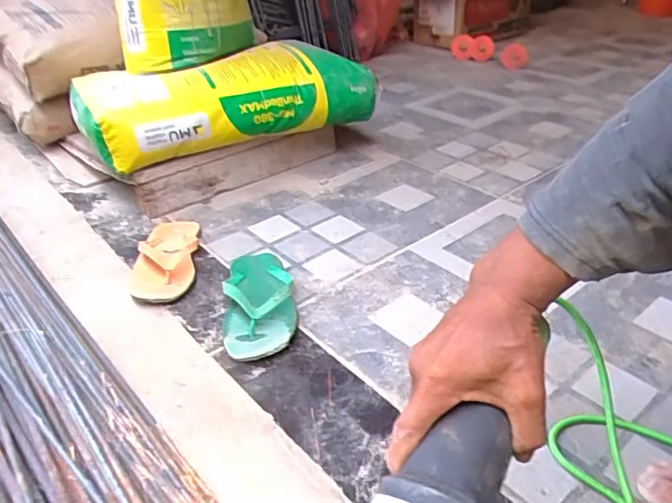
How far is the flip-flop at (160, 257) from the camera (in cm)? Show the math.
Edges: (164, 222), (164, 302)
Actual size ≈ 13.1 cm
Size in pixels = 302 − 222 = 80 px
Focal length ≈ 550 px
Depth = focal length × actual size ÷ size in pixels = 550 × 13.1 ÷ 80 = 90.1 cm
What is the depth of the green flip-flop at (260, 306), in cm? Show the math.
Edges: (260, 252), (259, 359)
Actual size ≈ 15.4 cm
Size in pixels = √((260 − 259)² + (359 − 252)²) = 107 px
Depth = focal length × actual size ÷ size in pixels = 550 × 15.4 ÷ 107 = 79.2 cm
